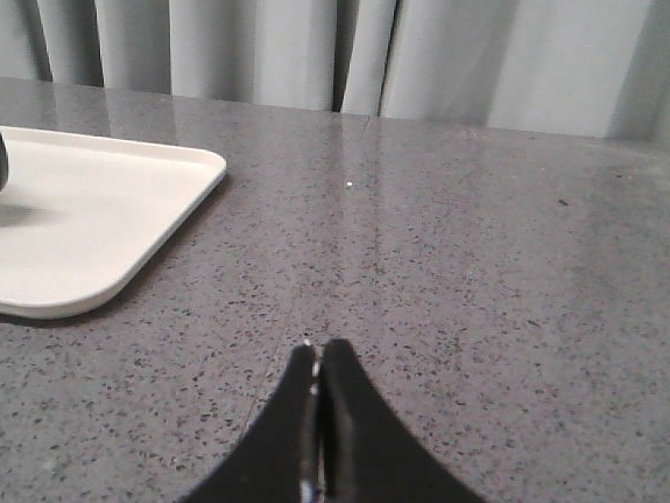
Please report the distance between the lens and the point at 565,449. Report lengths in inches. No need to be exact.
~9in.
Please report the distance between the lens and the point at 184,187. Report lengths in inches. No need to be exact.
~16in.
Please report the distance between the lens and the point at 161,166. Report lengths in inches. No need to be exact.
~17in.
